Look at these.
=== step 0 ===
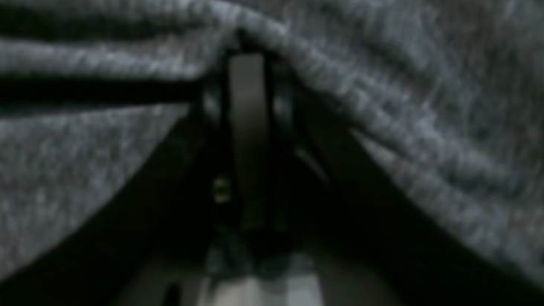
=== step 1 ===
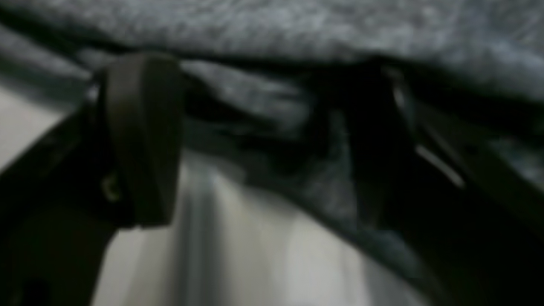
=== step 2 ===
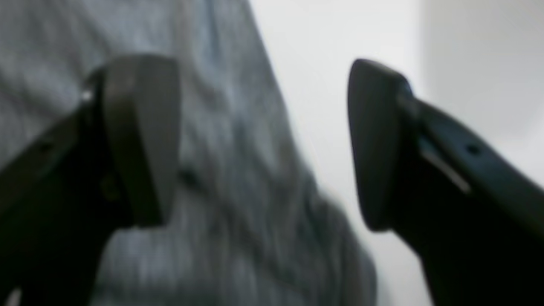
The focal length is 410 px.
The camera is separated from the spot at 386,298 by 17.2 cm.
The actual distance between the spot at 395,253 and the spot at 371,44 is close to 9.6 cm.
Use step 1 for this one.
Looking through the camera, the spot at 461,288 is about 7.5 cm away.
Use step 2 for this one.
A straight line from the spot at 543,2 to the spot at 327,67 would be 12.9 cm long.
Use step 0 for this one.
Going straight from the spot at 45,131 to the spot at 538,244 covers 12.8 cm.
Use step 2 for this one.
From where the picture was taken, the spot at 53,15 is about 17.8 cm away.
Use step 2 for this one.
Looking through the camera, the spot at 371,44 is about 19.5 cm away.
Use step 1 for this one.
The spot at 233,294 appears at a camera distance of 12.4 cm.
